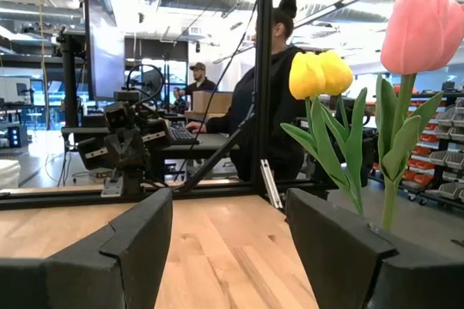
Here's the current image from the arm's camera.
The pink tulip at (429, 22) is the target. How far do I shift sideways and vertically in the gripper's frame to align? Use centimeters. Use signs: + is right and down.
(+11.5, -7.4)
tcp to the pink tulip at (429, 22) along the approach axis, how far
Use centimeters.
7.5
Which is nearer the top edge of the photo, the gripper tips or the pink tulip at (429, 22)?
the pink tulip at (429, 22)
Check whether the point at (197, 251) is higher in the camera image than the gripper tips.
no
